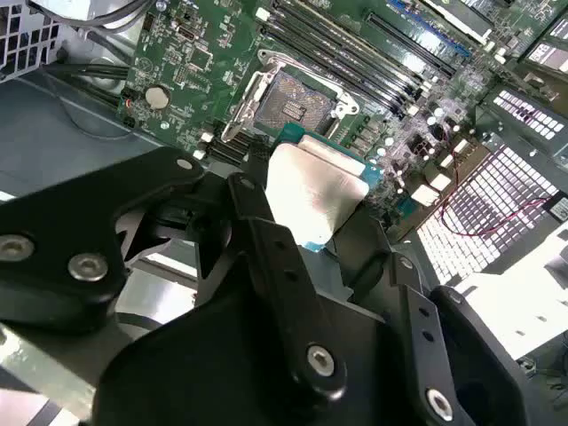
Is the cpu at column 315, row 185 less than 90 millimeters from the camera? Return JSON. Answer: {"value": false}
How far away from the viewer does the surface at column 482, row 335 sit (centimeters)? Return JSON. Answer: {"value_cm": 9.7}
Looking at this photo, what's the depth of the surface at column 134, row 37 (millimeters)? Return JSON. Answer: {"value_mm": 305}
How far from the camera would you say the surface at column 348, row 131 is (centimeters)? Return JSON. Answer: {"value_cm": 33.6}
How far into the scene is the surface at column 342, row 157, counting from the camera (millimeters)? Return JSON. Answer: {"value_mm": 139}
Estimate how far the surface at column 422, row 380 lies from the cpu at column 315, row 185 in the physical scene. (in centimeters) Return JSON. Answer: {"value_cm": 8.9}
